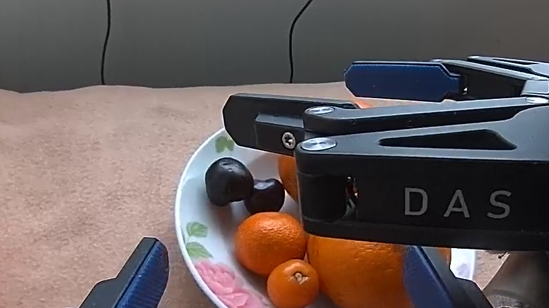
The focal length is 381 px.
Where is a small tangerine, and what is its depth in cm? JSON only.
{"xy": [293, 284], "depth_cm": 16.3}
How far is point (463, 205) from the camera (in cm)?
6.6
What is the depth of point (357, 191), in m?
0.077
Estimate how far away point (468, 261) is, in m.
0.199
